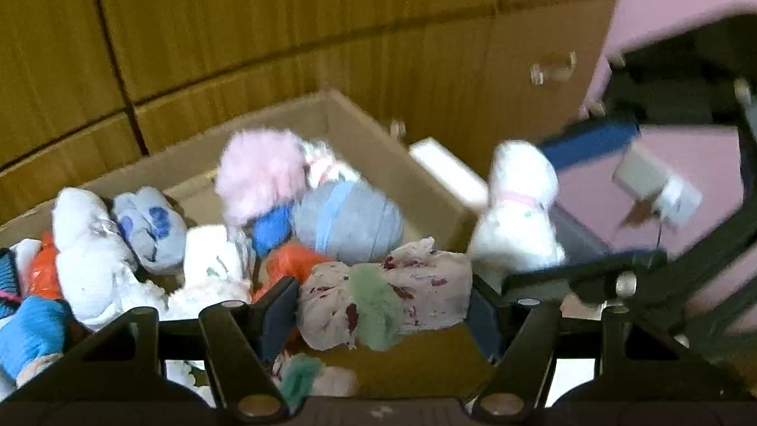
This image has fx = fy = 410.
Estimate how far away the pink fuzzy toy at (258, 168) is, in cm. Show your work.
Physical span ≈ 4.9 cm
Endpoints: (255, 129), (263, 214)
Span in pixels = √((263 − 255)² + (214 − 129)²) = 85 px
Distance = focal length × physical span / span in pixels = 410 × 4.9 / 85 = 23.6 cm
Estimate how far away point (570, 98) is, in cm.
58.6
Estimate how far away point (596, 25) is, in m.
0.51
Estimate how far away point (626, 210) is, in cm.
66.3
